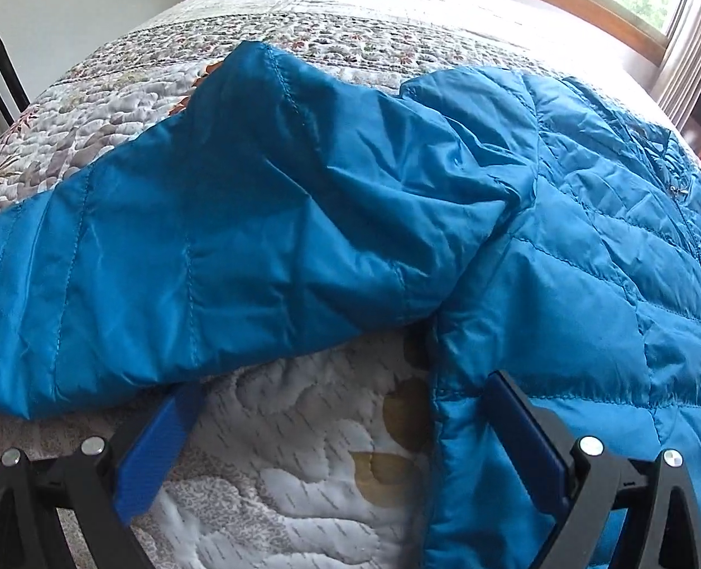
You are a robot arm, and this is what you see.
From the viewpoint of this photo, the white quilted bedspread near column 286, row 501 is 98 mm away.
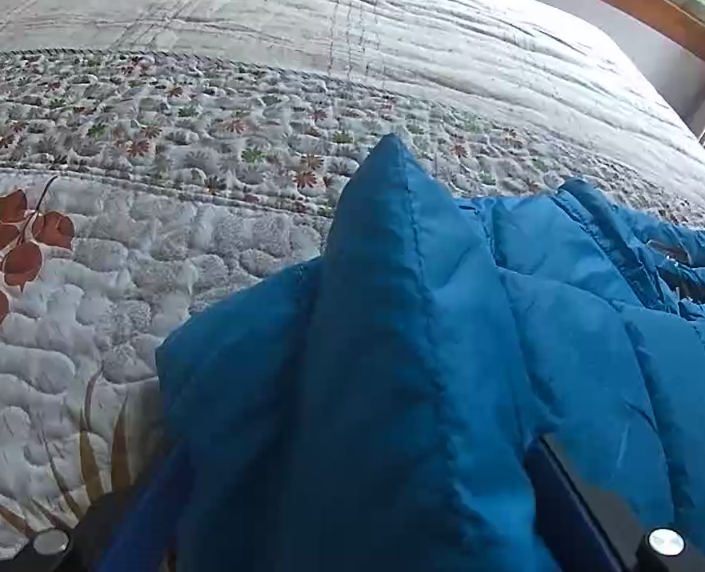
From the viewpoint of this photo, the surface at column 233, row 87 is 326 mm away.
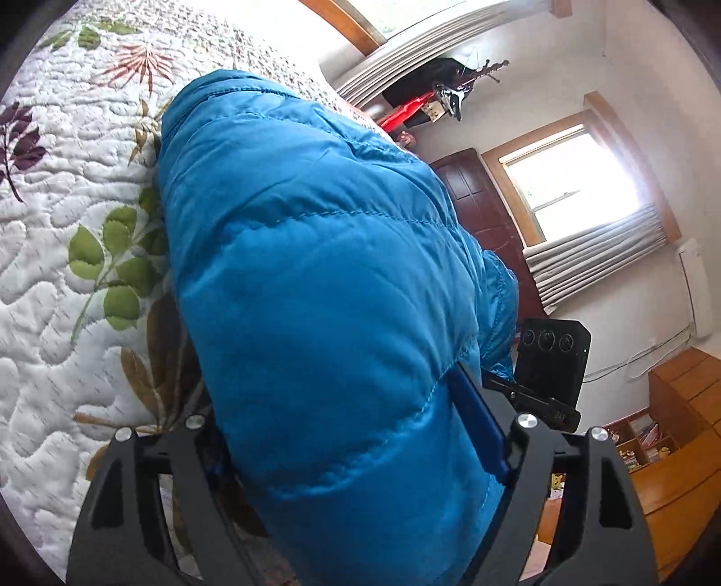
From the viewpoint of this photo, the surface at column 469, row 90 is 1708 mm away.
